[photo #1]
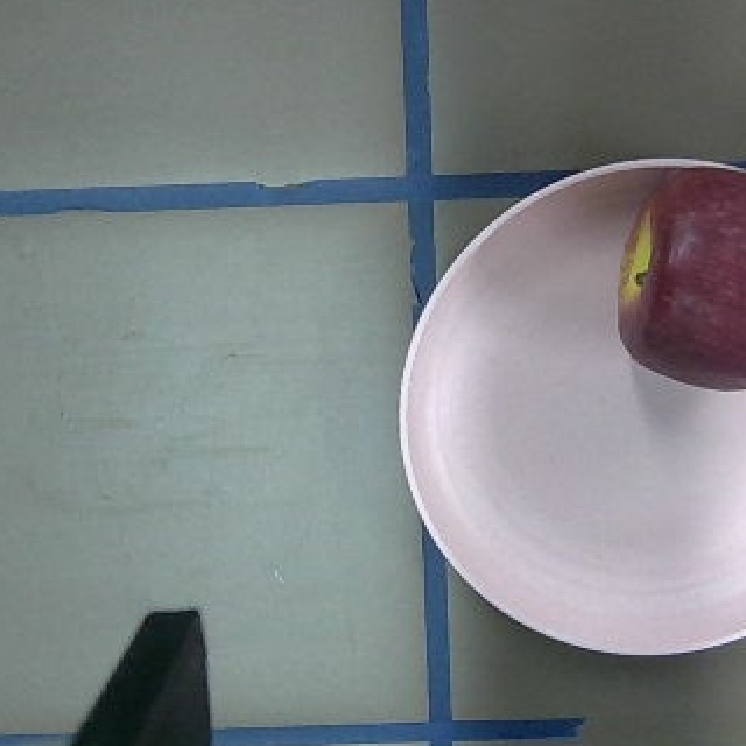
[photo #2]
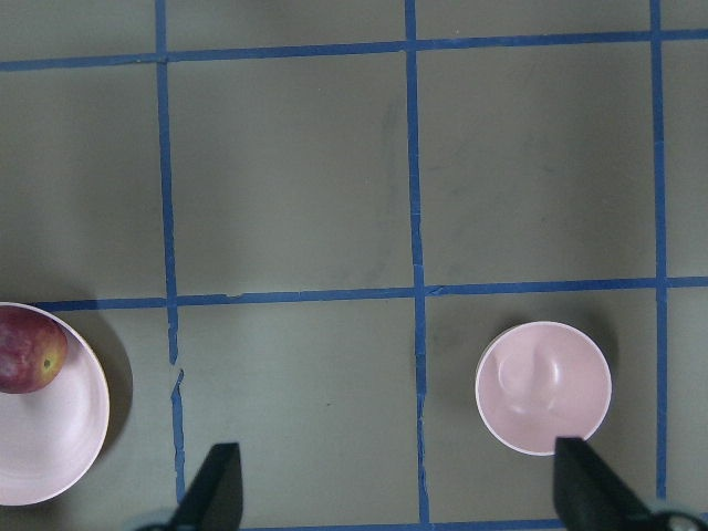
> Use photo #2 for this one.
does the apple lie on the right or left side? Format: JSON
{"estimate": "left"}
